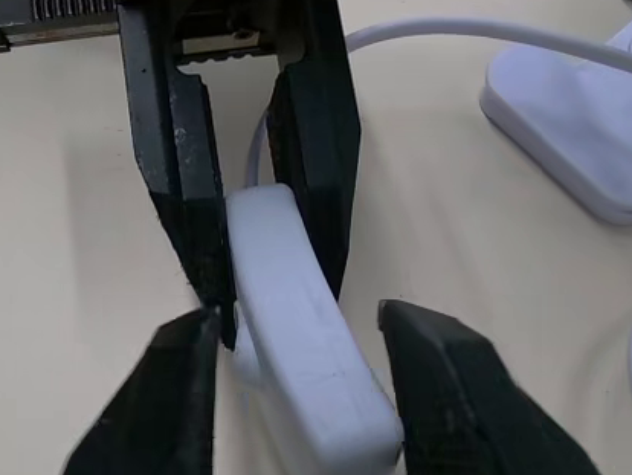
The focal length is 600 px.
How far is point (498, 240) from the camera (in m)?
0.20
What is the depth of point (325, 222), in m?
0.12
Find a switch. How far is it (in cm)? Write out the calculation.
Location: (303, 339)
Endpoints: (241, 369), (343, 320)
Span in the image = √((343 − 241)² + (369 − 320)²) = 113 px
True span ≈ 1.9 cm
Distance = focal length × true span ÷ span in the image = 600 × 1.9 ÷ 113 = 10.1 cm
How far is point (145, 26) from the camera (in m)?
0.12
